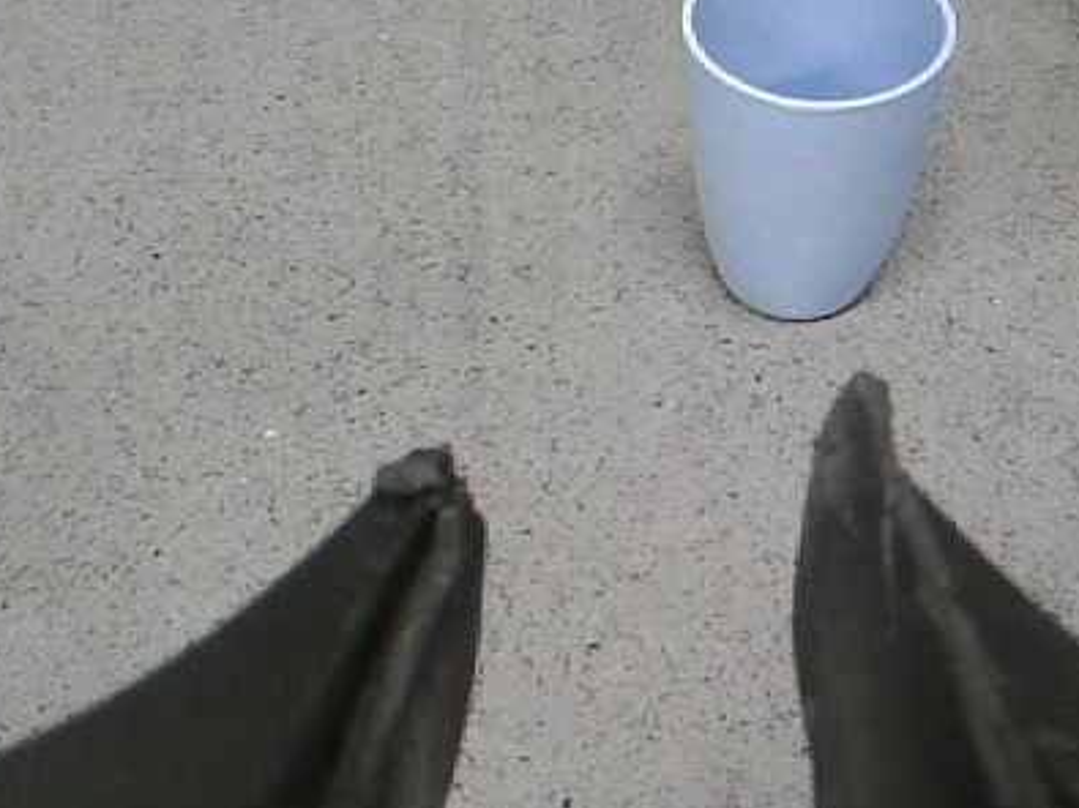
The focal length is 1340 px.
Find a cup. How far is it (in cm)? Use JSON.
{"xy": [820, 42], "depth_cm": 42.9}
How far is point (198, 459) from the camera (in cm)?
40.7
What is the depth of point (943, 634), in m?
0.09
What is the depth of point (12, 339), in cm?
43.9
